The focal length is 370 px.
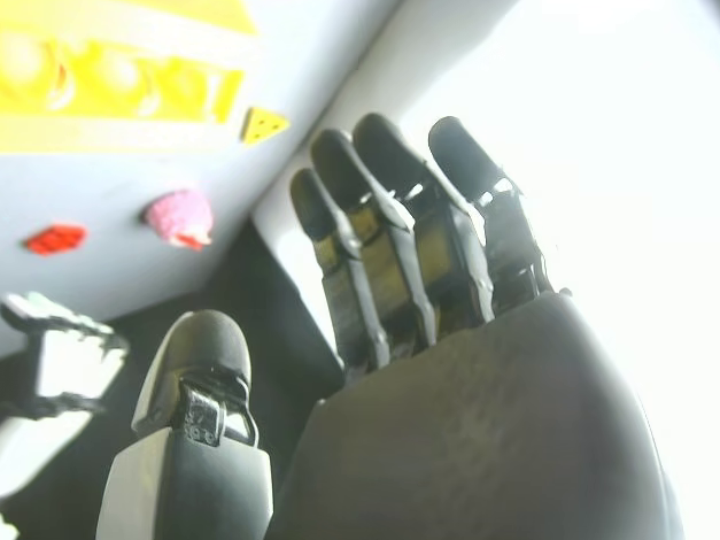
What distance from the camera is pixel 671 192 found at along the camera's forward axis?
25.0 centimetres

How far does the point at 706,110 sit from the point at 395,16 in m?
0.24

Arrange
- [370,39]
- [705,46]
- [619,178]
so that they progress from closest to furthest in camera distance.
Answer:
[705,46] < [619,178] < [370,39]

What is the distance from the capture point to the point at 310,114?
40.3 cm

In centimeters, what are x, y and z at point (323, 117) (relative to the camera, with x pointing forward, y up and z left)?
(41.6, 16.6, 4.0)

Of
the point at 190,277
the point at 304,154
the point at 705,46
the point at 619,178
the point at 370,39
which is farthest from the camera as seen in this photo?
the point at 190,277

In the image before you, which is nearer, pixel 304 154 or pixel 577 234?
pixel 577 234

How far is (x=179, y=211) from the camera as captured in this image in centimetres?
40.6

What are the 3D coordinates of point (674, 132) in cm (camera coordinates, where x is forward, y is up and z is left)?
(23.5, 9.1, -20.7)

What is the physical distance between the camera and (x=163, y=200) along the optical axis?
1.321 ft

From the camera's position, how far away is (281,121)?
0.38 metres

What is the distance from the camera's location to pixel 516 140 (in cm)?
30.0

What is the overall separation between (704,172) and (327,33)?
0.30 meters

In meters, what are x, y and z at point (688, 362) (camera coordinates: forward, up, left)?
(0.285, -0.076, -0.269)

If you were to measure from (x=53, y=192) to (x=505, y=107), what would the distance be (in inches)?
14.71

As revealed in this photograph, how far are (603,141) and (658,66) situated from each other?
0.175 ft

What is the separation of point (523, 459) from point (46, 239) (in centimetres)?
44.5

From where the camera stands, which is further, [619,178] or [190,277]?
[190,277]

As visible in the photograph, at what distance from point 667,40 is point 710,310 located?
19.3 cm

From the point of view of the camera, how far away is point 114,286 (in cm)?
52.9

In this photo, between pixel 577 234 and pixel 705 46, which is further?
pixel 577 234

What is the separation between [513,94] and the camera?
0.29m

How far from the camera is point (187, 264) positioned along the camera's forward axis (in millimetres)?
601
